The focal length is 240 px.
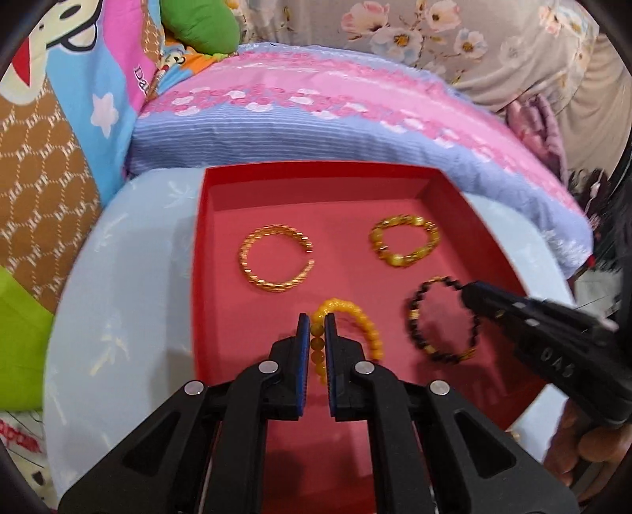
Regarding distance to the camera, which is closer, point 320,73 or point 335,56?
point 320,73

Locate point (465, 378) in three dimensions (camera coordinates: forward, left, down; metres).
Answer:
(0.148, -0.119, 0.096)

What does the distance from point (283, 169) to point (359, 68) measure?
0.692 meters

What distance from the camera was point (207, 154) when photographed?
278 millimetres

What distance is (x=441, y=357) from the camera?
154 millimetres

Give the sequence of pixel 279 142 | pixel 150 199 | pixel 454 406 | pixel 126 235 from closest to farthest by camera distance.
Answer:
pixel 454 406 → pixel 126 235 → pixel 150 199 → pixel 279 142

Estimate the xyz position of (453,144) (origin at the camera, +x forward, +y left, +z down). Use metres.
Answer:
(0.328, -0.230, -0.188)

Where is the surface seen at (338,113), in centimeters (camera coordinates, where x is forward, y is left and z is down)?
(31.0, -3.3, -21.0)

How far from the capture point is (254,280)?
17.1 cm

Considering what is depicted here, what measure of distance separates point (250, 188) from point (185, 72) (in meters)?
0.437

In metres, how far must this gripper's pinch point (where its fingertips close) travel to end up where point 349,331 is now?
0.042

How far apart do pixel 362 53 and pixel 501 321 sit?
106.2 centimetres

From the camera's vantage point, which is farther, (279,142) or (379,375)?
(279,142)

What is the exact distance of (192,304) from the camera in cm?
10.8

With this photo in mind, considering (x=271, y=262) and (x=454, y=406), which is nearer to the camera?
(x=454, y=406)

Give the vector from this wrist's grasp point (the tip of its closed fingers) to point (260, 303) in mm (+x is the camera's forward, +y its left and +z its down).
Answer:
(35, 39, -2)

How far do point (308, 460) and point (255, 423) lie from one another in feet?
0.329

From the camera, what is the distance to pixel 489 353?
163 millimetres

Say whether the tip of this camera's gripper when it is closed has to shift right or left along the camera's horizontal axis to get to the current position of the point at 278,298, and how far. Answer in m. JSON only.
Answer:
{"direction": "left", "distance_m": 0.027}

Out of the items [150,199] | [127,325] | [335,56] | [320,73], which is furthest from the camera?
[335,56]

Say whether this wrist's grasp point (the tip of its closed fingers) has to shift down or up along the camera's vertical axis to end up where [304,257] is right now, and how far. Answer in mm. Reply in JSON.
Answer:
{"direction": "up", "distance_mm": 35}

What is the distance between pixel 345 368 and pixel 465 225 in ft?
0.687

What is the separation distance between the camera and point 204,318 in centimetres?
13.0

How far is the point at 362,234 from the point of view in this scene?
0.219m

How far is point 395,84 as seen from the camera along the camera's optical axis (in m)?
0.556

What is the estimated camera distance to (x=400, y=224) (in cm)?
23.6

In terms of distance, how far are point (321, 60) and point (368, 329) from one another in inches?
31.63
